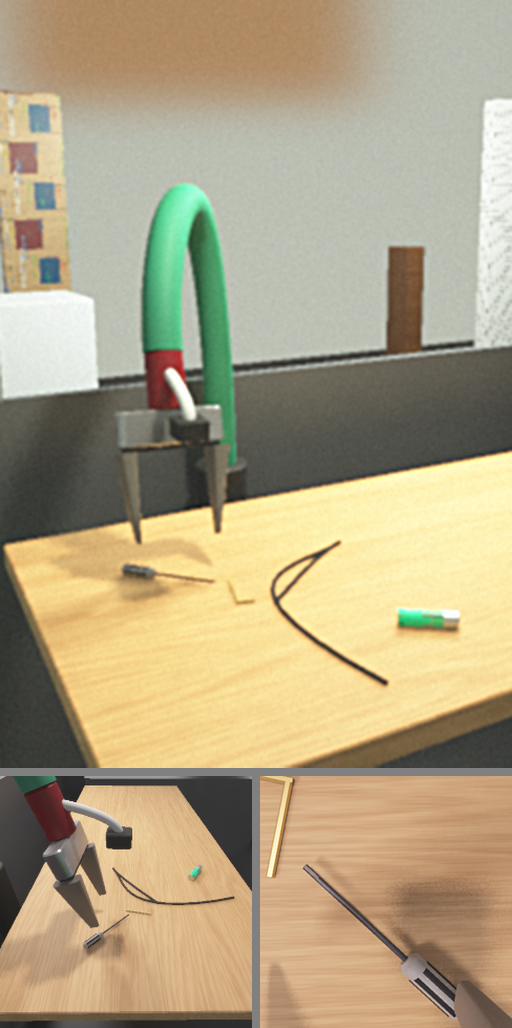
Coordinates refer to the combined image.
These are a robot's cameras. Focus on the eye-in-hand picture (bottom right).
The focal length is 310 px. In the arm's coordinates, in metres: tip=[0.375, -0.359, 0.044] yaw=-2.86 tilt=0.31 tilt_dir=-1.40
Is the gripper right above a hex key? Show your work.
Hex key: pixel (279, 820)
Spot straight below the gripper: (346, 968)
Gap right in the image ≈ -0.041 m
Gap up in the image ≈ 0.085 m
Image right, in the arm's axes = (cos(yaw), sin(yaw)) = (cos(-2.86), sin(-2.86)) = (-0.961, -0.278)
Image up, in the arm's axes = (-sin(yaw), cos(yaw)) = (0.278, -0.961)
Move = gap right · image right + gap up · image up = -0.041 · (-0.961, -0.278) + 0.085 · (0.278, -0.961) = (0.063, -0.070) m
Goal = tip + move = (0.375, -0.359) + (0.063, -0.070) = (0.438, -0.429) m
Distance to move = √(0.063² + (-0.070)²) = 0.094 m
Lined up (within 0.02 m)? 0.094 ≥ 0.02, so no
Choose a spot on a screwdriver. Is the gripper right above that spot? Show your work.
Screwdriver: pixel (409, 963)
Spot straight below the gripper: (346, 968)
Gap right in the image ≈ 0.034 m
Gap up in the image ≈ 0.007 m
Image right, in the arm's axes = (cos(yaw), sin(yaw)) = (cos(-2.86), sin(-2.86)) = (-0.961, -0.278)
Image up, in the arm's axes = (-sin(yaw), cos(yaw)) = (0.278, -0.961)
Move = gap right · image right + gap up · image up = 0.034 · (-0.961, -0.278) + 0.007 · (0.278, -0.961) = (-0.031, -0.016) m
Goal = tip + move = (0.375, -0.359) + (-0.031, -0.016) = (0.344, -0.375) m
Distance to move = √((-0.031)² + (-0.016)²) = 0.035 m
Lined up (within 0.02 m)? 0.035 ≥ 0.02, so no
